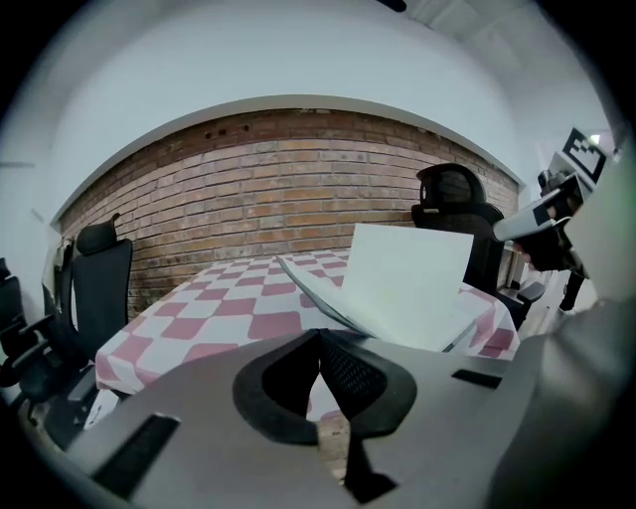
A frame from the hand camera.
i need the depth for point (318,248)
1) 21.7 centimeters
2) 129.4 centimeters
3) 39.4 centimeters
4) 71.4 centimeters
4) 71.4 centimeters

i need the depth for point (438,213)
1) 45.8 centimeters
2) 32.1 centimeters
1) 45.8 centimeters

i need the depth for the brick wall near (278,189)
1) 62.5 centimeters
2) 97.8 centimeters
1) 62.5 centimeters

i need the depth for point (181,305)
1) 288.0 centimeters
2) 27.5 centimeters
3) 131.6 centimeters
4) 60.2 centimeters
2) 27.5 centimeters

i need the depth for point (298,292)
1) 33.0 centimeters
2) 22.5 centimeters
1) 33.0 centimeters

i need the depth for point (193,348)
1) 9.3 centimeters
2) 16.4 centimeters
2) 16.4 centimeters

